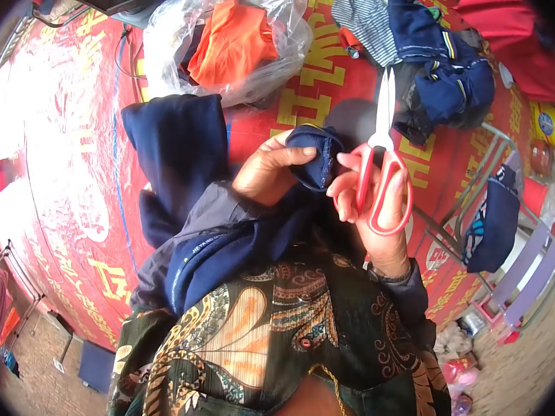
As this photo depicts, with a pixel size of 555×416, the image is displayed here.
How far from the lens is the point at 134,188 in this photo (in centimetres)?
74.9

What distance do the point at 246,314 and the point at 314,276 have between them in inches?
3.44

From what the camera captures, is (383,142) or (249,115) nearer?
(383,142)

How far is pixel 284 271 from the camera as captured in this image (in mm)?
228

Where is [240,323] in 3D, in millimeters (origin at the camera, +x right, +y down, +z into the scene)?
(-34, 105, 171)

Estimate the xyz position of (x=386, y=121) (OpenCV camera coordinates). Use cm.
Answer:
(11.8, -9.4, 19.5)

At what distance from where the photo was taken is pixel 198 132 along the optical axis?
0.292 metres

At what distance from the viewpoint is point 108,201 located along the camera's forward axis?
77.7 cm

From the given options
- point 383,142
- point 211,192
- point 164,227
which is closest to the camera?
point 383,142

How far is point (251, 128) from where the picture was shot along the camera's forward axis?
690mm

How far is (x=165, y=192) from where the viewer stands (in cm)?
30.0

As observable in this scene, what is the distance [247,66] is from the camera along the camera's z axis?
1.568ft

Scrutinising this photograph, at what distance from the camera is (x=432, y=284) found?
3.751 feet

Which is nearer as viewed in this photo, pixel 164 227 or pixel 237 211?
pixel 237 211

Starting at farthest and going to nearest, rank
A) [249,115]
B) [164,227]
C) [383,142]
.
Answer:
[249,115] → [164,227] → [383,142]

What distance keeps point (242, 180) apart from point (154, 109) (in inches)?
7.92

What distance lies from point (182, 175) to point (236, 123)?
0.454 metres

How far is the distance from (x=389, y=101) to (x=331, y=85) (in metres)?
0.557

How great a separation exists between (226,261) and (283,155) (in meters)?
0.128

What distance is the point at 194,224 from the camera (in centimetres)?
24.9

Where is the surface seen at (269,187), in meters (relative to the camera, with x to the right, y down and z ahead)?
(-0.009, -0.024, 0.249)

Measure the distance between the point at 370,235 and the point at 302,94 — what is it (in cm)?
59.0
